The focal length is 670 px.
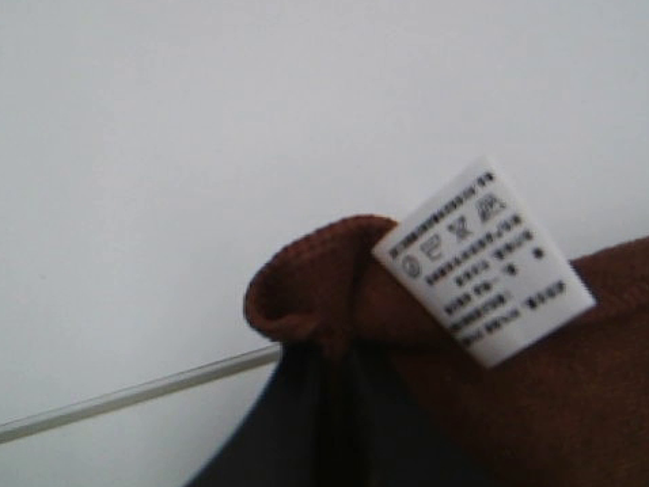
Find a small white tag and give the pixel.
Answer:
(484,262)

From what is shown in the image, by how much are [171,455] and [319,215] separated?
0.080 metres

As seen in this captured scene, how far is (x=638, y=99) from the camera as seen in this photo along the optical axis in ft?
0.749

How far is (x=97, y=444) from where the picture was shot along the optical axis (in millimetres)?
165

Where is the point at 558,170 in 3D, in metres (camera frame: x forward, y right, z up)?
(0.211, 0.074, 0.023)

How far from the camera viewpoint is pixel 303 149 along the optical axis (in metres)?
0.221

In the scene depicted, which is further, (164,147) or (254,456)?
(164,147)

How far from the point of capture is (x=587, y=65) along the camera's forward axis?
0.786ft

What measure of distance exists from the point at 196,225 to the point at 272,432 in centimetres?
12.5

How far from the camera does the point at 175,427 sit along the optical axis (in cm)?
16.6

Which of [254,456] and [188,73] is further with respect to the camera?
[188,73]

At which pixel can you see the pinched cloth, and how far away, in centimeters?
(306,289), 11.9 centimeters

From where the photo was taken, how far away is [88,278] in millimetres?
194

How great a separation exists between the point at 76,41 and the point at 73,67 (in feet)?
0.050

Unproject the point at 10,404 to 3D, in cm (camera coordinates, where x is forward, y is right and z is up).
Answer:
(17.2, -7.9, -4.0)

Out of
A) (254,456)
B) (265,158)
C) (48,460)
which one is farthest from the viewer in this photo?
(265,158)

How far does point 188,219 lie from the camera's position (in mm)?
206

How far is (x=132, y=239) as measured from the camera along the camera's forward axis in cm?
20.2

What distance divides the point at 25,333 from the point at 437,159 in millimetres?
132
